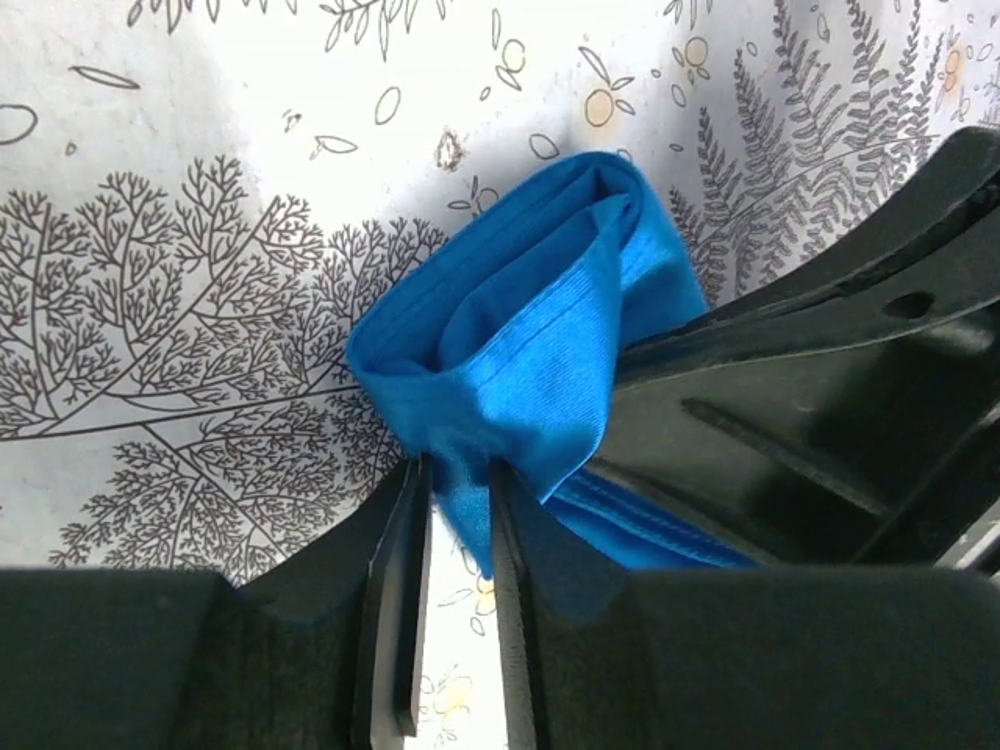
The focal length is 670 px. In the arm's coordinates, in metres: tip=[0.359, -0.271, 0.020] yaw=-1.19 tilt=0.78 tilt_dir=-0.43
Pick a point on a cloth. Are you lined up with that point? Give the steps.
Cloth: at (11, 121)
Where the gripper would land if it went straight down: (454, 466)
Offset right in the picture ≈ -0.069 m
Offset up in the picture ≈ 0.072 m
Picture right, in the arm's axes = (cos(yaw), sin(yaw)) = (cos(-1.19), sin(-1.19)) = (0.372, -0.928)
Picture up, in the arm's axes = (-sin(yaw), cos(yaw)) = (0.928, 0.372)
Move = offset right · picture right + offset up · picture up = -0.069 · (0.372, -0.928) + 0.072 · (0.928, 0.372) = (0.041, 0.091) m
Goal = tip + move = (0.359, -0.271) + (0.041, 0.091) = (0.400, -0.180) m
Length of the move = √(0.041² + 0.091²) = 0.100 m
Lined up (within 0.02 m)? 0.100 ≥ 0.02, so no
